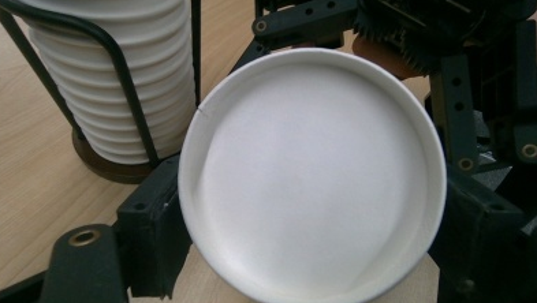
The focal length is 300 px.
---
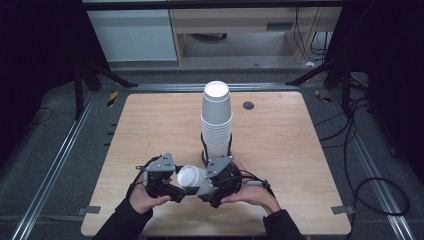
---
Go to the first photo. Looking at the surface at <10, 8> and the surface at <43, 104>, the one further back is the surface at <43, 104>.
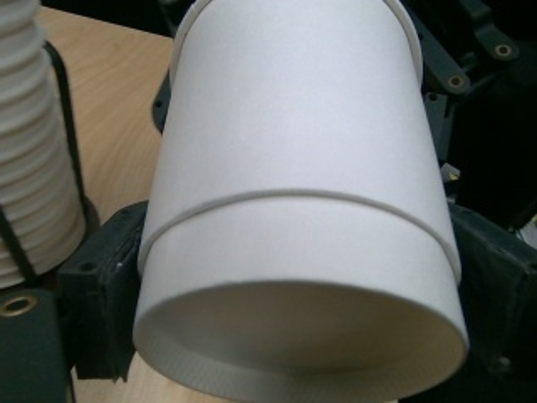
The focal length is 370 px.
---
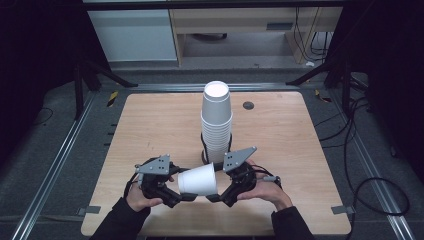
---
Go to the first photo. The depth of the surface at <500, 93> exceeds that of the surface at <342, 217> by 0.042 m.
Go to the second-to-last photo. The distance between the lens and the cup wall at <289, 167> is 0.059 m.
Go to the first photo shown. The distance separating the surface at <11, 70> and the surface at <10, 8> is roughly 0.191 m.
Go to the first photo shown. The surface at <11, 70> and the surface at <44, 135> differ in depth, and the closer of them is the surface at <44, 135>.
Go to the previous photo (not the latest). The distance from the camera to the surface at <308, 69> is 0.069 m.
